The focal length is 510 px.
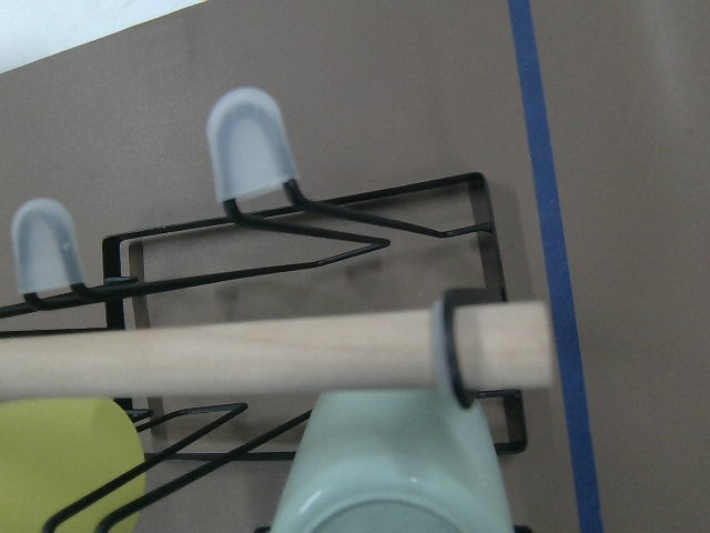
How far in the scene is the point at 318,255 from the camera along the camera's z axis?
28.7 cm

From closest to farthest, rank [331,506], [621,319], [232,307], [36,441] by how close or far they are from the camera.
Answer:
[331,506] < [36,441] < [621,319] < [232,307]

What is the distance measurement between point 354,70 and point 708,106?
6.72 inches

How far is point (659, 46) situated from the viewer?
234 mm

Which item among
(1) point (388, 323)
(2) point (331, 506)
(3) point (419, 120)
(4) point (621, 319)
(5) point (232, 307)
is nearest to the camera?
(1) point (388, 323)

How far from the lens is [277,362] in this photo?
9.5 cm

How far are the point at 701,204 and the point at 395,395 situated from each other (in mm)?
177

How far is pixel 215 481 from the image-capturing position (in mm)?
305

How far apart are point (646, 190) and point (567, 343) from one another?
79mm

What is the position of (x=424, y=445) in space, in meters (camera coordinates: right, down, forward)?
(0.017, 0.043, 0.126)

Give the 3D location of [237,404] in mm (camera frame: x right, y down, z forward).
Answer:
(-68, 79, 299)

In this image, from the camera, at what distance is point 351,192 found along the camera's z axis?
0.28 m

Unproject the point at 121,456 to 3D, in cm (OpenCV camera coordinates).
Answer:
(-9.1, 7.3, 20.0)

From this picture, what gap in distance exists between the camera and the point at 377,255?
0.28 metres

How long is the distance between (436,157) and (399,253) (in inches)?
2.10

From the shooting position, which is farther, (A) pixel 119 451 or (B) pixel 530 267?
(B) pixel 530 267

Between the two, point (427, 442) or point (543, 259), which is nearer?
point (427, 442)

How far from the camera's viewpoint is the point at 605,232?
240 mm

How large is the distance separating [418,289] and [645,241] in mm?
107

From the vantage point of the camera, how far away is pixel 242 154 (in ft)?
0.43

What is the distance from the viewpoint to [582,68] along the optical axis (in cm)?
24.5

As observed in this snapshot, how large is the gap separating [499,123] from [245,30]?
6.35 inches

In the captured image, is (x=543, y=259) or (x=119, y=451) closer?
(x=119, y=451)
